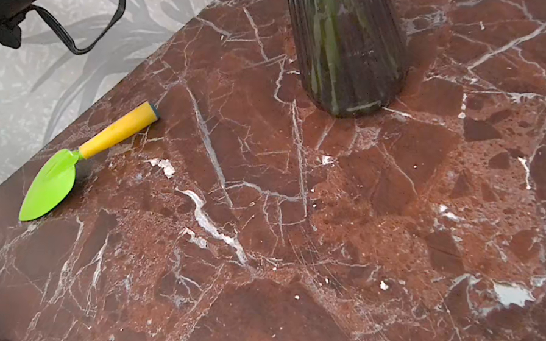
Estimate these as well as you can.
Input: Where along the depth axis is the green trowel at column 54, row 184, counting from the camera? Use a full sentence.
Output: Relative to the camera, the green trowel at column 54, row 184 sits at a depth of 487 millimeters.
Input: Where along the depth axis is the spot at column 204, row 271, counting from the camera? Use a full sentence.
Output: Relative to the camera, the spot at column 204, row 271 sits at a depth of 362 millimeters.
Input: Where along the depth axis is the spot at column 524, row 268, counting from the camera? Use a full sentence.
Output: Relative to the camera, the spot at column 524, row 268 sits at a depth of 280 millimeters.
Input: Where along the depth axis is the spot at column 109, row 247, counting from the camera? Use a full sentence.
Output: Relative to the camera, the spot at column 109, row 247 sits at a depth of 418 millimeters.
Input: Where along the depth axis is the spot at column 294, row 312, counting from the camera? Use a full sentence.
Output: Relative to the camera, the spot at column 294, row 312 sits at a depth of 315 millimeters.
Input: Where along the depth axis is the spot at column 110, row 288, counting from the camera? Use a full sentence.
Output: Relative to the camera, the spot at column 110, row 288 sits at a depth of 388 millimeters.
